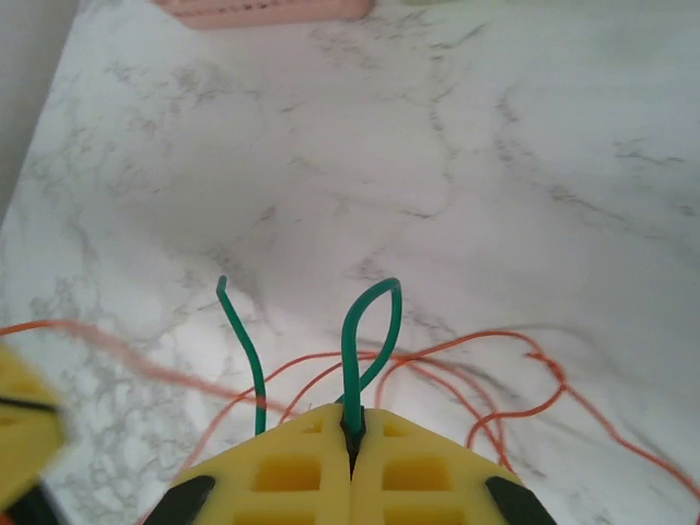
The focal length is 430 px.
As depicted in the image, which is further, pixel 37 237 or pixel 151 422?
pixel 37 237

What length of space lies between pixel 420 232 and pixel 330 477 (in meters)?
0.161

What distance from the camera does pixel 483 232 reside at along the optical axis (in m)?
0.195

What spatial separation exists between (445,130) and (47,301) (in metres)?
0.424

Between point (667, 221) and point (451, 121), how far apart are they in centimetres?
10.4

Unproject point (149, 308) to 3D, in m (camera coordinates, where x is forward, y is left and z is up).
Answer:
(0.329, 0.154, -0.033)

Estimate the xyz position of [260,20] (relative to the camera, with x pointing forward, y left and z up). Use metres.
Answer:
(0.306, 0.064, 0.175)

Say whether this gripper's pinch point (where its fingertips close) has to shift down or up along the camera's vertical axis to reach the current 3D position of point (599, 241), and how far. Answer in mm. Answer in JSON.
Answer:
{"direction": "up", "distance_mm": 45}

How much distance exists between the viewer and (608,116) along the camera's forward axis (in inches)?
6.90

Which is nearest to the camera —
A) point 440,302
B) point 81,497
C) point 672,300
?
point 672,300

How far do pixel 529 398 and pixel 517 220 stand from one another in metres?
0.075

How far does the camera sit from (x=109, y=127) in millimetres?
428

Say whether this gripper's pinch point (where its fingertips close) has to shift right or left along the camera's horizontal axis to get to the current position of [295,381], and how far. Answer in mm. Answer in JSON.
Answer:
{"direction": "left", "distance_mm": 30}

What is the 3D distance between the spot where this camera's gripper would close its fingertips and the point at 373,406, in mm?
120

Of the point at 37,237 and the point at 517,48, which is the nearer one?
the point at 517,48

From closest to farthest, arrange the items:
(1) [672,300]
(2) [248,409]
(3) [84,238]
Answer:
(1) [672,300] → (2) [248,409] → (3) [84,238]

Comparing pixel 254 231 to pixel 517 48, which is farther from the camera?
pixel 254 231

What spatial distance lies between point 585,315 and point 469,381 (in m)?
0.054

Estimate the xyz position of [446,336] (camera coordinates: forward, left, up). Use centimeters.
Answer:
(19.5, -4.4, -3.2)

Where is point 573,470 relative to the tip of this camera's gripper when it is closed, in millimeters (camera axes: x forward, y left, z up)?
(65, -82, -40)

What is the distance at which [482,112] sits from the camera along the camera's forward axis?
0.678ft

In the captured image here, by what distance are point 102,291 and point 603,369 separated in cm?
37.6

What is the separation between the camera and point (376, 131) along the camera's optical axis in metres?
0.240

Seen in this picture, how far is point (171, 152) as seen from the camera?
1.163 feet

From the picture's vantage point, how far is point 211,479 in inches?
2.49

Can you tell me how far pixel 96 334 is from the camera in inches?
14.35

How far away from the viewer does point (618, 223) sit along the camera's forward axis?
0.166 m
